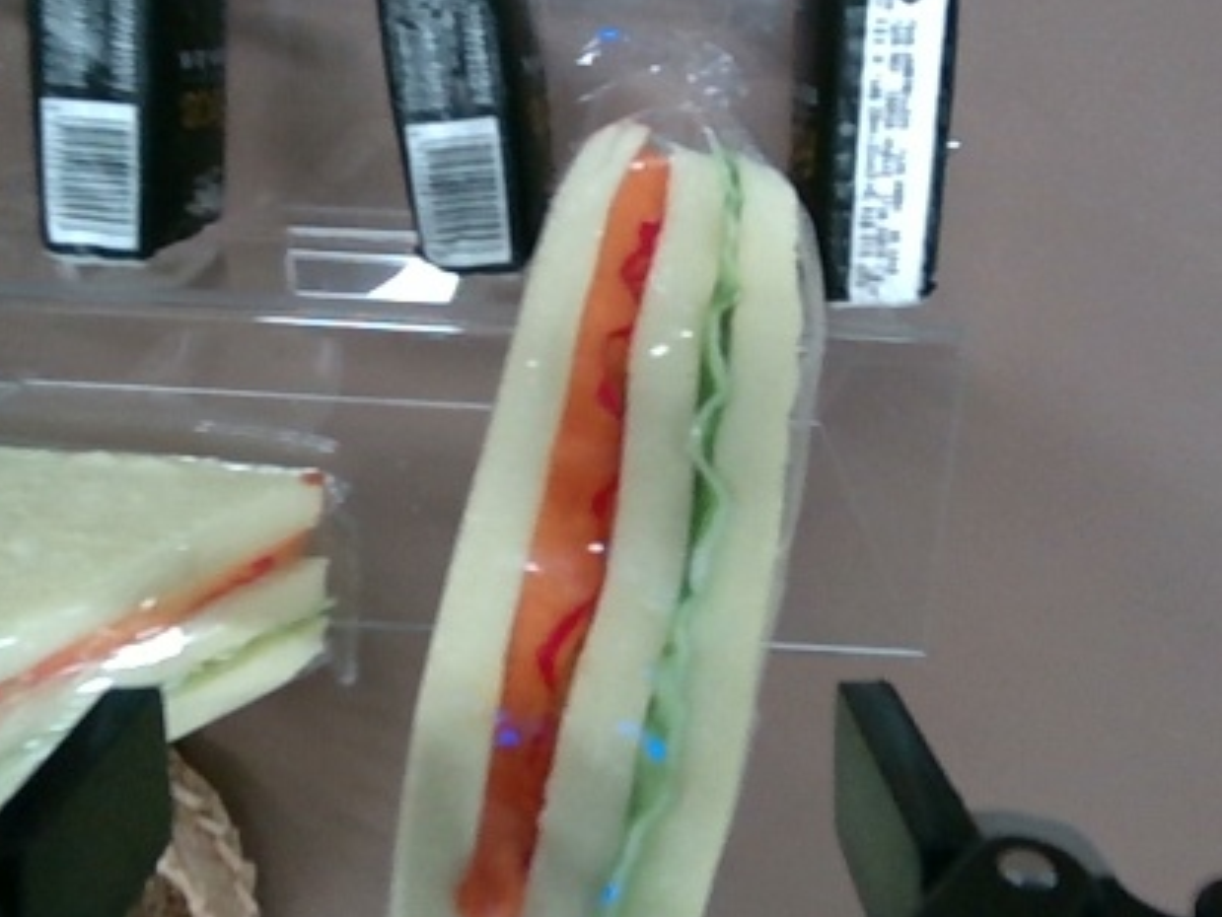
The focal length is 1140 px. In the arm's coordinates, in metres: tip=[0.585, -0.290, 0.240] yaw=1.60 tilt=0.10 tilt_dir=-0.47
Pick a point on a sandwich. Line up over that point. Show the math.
Sandwich: pixel (613, 569)
Where the gripper would land: (532, 596)
Offset right in the image: about 0.013 m
Offset up in the image: about 0.004 m
Image right, in the arm's axes = (cos(yaw), sin(yaw)) = (cos(1.60), sin(1.60)) = (-0.029, 1.000)
Image up, in the arm's axes = (-sin(yaw), cos(yaw)) = (-1.000, -0.029)
Move = offset right * image right + offset up * image up = 0.013 * (-0.029, 1.000) + 0.004 * (-1.000, -0.029) = (-0.004, 0.013) m
Target = tip + move = (0.585, -0.290) + (-0.004, 0.013) = (0.581, -0.277) m
Length of the move = sqrt((-0.004)^2 + 0.013^2) = 0.014 m
Lined up already (within 0.02 m)? 0.014 < 0.02, so yes
